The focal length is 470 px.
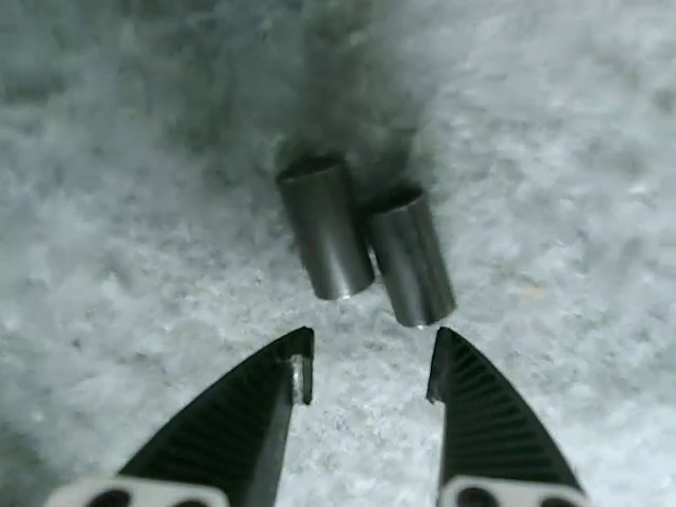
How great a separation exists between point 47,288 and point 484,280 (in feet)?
0.42

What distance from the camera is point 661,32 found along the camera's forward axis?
122 mm

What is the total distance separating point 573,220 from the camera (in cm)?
13.7

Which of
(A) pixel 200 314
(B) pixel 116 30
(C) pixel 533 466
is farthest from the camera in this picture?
(A) pixel 200 314

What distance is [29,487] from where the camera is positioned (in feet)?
0.53

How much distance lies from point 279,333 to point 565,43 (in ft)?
0.37

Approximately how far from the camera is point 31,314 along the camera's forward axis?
142 millimetres

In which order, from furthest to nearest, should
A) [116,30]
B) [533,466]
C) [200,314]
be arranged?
[200,314]
[116,30]
[533,466]

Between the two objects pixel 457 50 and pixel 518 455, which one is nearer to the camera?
pixel 518 455

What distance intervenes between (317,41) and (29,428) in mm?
150

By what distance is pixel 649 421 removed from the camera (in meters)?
0.16

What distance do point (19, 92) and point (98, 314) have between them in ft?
0.21

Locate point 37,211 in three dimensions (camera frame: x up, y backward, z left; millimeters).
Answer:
(12, -132, 87)

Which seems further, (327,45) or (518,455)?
(327,45)

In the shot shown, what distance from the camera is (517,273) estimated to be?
14.1cm

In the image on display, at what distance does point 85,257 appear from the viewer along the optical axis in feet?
0.45

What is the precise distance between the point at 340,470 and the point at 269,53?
0.13 metres

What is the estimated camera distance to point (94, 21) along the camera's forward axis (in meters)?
0.12

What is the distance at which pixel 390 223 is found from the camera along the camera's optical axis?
0.12m

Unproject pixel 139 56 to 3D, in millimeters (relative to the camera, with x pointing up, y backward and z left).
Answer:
(50, -121, 53)

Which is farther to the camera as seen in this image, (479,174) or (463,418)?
(479,174)

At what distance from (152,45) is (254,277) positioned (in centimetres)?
6.6

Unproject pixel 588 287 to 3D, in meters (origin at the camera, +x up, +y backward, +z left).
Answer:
(-0.010, -0.143, -0.071)
